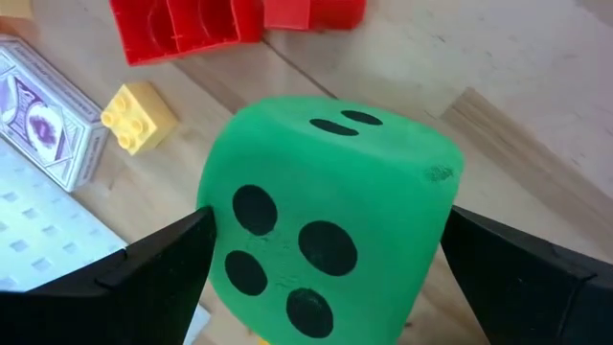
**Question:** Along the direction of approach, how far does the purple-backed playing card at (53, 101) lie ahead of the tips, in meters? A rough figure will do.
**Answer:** 0.11 meters

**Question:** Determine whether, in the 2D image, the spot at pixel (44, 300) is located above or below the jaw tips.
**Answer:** below

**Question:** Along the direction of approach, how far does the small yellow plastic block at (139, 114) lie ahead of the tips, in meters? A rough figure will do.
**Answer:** 0.08 meters

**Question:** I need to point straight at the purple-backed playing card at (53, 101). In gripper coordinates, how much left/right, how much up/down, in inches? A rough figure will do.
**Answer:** left: 7 inches and up: 1 inch

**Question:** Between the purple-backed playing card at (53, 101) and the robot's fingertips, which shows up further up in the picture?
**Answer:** the purple-backed playing card at (53, 101)

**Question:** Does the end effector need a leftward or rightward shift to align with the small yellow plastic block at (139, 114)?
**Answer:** left

